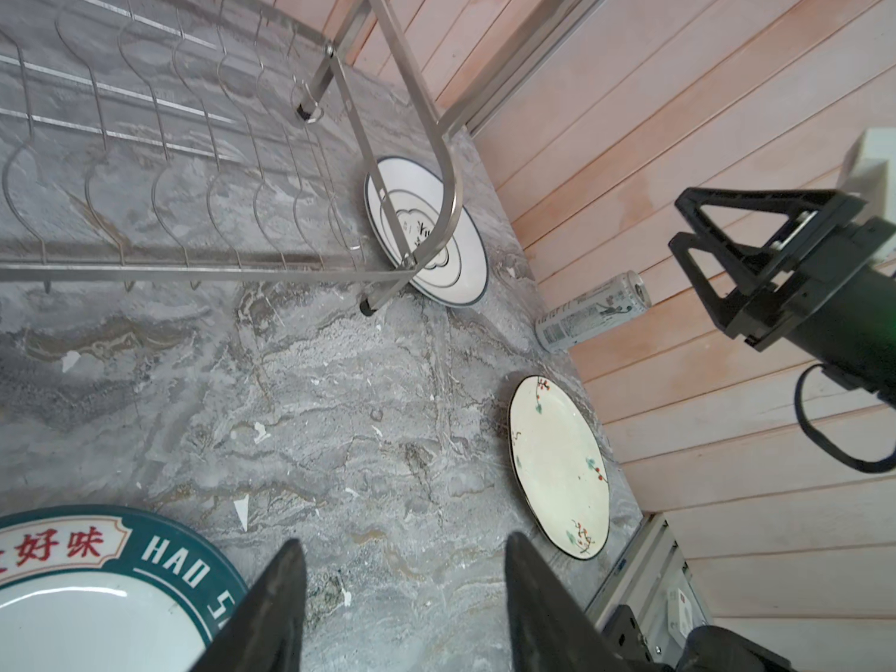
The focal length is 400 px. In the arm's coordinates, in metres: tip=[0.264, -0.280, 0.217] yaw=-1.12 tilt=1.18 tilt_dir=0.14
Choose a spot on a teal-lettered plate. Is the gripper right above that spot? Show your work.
Teal-lettered plate: pixel (68, 589)
Where the gripper would land: (191, 604)
Error right in the image ≈ -0.056 m
Error up in the image ≈ 0.005 m
Image right, in the arm's axes = (cos(yaw), sin(yaw)) = (cos(-1.12), sin(-1.12)) = (0.436, -0.900)
Image up, in the arm's axes = (-sin(yaw), cos(yaw)) = (0.900, 0.436)
Move = error right * image right + error up * image up = -0.056 * (0.436, -0.900) + 0.005 * (0.900, 0.436) = (-0.020, 0.053) m
New position = tip + move = (0.264, -0.280) + (-0.020, 0.053) = (0.244, -0.227) m
Distance to move = sqrt((-0.020)^2 + 0.053^2) = 0.057 m
Lined up (within 0.02 m)? 0.057 >= 0.02, so no
